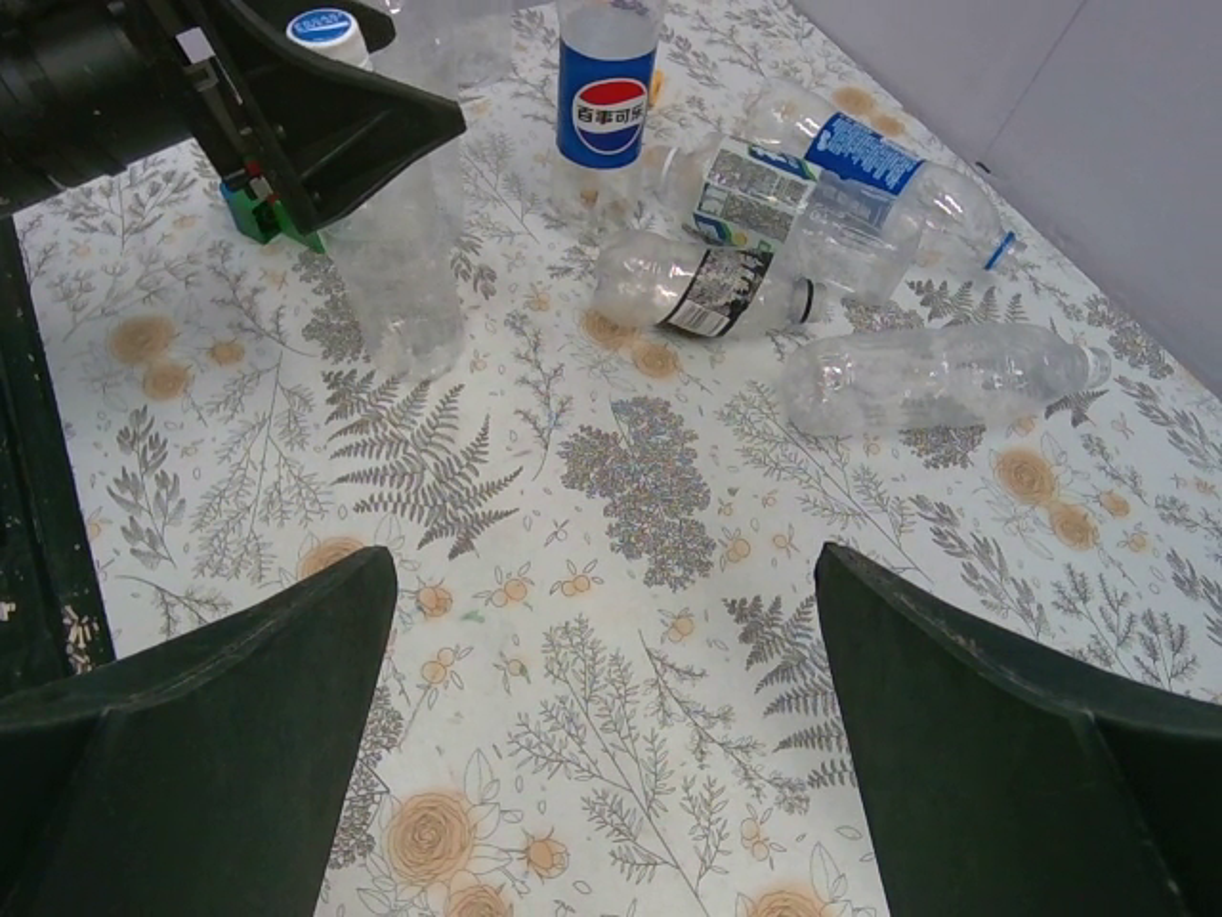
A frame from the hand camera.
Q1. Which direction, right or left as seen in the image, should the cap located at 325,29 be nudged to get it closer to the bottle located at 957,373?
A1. Right

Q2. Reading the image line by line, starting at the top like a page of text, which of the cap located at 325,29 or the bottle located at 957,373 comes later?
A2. The bottle

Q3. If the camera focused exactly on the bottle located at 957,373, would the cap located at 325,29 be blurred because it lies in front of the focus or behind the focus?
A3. In front of the focus

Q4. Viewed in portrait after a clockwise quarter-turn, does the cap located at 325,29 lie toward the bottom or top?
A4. Top

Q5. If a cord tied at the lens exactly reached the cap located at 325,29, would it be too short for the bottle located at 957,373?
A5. Yes

